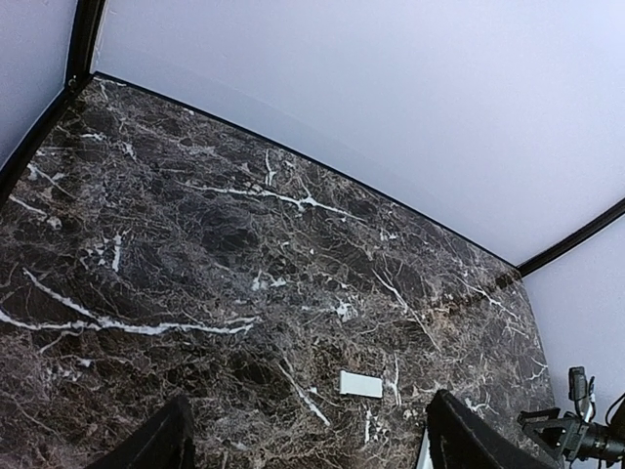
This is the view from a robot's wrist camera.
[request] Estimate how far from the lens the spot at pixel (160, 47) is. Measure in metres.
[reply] 0.384 metres
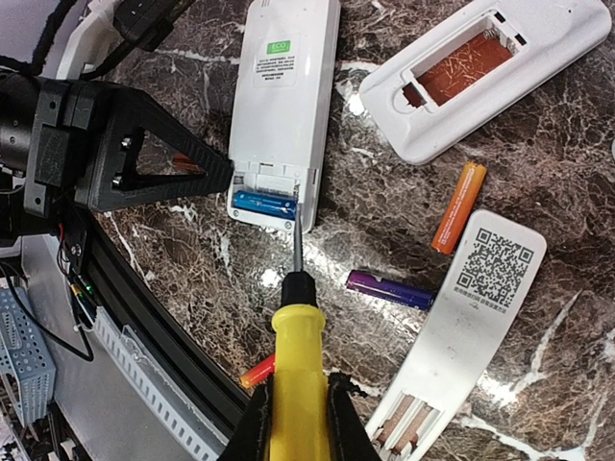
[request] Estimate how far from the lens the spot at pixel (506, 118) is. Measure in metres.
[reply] 0.124 metres
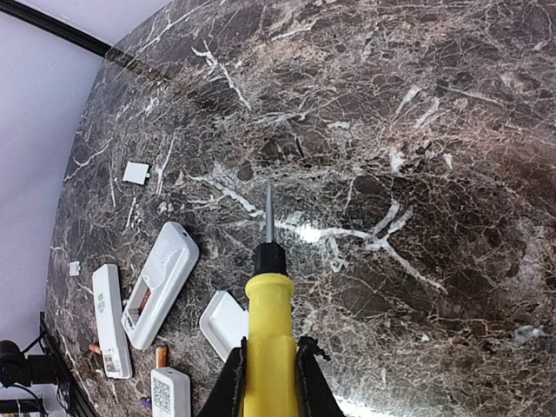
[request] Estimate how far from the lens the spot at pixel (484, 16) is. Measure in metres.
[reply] 0.133 metres
